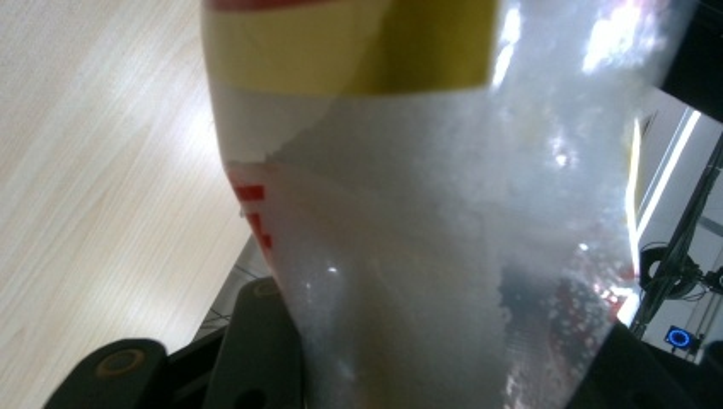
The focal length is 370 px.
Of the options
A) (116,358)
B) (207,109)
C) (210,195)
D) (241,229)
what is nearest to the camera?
(116,358)

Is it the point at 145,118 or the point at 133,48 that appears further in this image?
the point at 145,118

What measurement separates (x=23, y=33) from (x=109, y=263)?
17.7 centimetres

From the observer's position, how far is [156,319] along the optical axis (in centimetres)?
40.1

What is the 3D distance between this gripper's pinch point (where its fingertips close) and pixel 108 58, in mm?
174

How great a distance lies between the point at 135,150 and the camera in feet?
0.780

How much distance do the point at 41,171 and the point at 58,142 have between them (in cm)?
1.7

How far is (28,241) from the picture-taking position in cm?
19.6

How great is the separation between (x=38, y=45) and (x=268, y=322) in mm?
168

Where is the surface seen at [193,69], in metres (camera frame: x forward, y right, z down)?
(0.251, -0.114, -0.092)

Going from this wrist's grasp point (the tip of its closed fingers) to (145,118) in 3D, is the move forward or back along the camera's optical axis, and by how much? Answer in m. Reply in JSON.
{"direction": "forward", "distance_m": 0.119}

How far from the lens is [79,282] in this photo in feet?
0.823

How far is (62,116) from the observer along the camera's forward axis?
6.99 inches

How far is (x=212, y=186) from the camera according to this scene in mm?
366

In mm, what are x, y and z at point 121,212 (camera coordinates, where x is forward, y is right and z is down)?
(256, -166, 5)

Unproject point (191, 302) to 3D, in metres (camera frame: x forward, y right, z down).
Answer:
(0.480, -0.220, 0.128)

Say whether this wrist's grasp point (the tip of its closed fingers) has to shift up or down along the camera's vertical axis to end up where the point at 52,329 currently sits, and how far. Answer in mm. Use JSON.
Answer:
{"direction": "down", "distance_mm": 79}

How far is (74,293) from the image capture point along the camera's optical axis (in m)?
0.252

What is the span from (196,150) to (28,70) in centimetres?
15.3

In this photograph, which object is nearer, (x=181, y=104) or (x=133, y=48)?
(x=133, y=48)

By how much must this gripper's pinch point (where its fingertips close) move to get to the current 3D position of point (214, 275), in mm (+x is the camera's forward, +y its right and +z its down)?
(391, -209, 90)

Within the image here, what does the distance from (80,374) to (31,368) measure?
28.1 centimetres

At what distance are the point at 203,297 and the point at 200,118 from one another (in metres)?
0.314

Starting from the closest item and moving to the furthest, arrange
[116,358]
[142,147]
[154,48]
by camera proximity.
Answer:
1. [116,358]
2. [154,48]
3. [142,147]

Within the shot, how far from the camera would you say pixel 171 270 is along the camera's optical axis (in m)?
0.373

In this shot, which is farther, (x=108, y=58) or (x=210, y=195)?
(x=210, y=195)

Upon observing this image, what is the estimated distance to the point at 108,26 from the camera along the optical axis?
176 millimetres
